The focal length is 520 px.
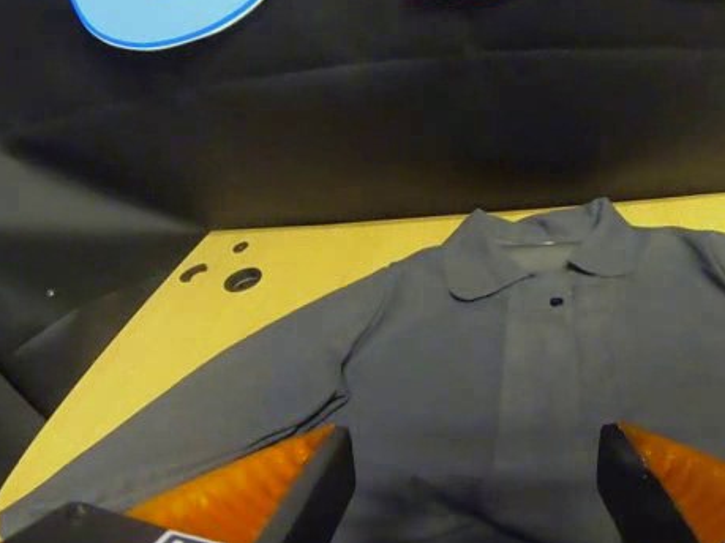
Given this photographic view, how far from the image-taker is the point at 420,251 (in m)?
0.579

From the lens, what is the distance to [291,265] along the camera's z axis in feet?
2.134

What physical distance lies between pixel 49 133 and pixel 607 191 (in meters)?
0.792

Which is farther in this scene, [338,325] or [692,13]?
[338,325]

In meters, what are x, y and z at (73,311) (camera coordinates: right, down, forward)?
(-0.513, 0.093, 0.786)

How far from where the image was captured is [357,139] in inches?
22.11

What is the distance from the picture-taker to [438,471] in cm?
33.7

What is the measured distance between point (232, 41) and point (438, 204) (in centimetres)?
33.2

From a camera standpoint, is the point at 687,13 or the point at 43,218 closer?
the point at 687,13

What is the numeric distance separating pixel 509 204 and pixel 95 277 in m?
0.681

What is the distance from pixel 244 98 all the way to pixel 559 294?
0.422m

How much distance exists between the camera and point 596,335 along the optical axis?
1.343 feet

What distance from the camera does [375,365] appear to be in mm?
466

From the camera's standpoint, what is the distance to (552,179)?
1.798 ft

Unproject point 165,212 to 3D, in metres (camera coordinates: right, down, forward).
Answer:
(-0.311, -0.095, 0.744)

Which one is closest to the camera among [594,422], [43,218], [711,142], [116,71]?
[594,422]

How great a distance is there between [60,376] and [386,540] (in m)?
0.728

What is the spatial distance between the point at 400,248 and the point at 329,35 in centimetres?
29.5

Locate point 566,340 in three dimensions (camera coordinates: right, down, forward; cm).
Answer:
(17.7, 7.3, 41.8)

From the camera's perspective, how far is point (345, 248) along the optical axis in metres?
0.650

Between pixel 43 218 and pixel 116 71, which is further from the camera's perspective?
pixel 43 218

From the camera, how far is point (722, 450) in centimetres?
26.6

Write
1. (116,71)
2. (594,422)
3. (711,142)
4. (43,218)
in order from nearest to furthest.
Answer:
(594,422) → (711,142) → (116,71) → (43,218)
